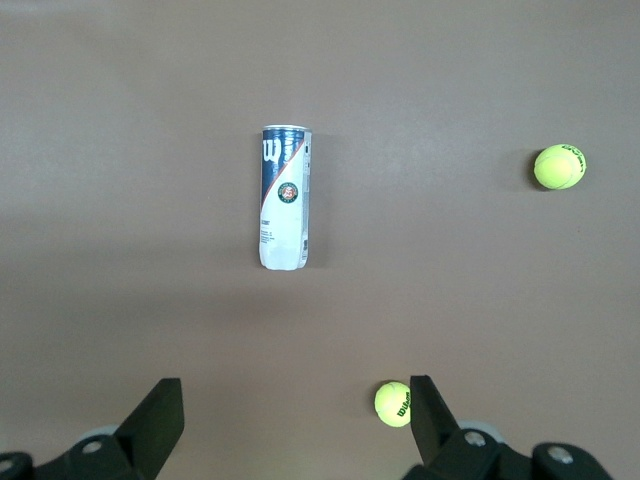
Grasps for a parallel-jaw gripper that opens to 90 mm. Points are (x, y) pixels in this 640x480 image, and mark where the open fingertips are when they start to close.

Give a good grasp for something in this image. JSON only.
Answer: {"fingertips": [[556, 138], [556, 195]]}

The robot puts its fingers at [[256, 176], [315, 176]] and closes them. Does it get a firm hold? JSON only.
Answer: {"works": true}

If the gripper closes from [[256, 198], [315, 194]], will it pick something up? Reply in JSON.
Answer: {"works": true}

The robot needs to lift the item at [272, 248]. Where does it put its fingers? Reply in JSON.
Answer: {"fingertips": [[256, 198], [315, 200]]}

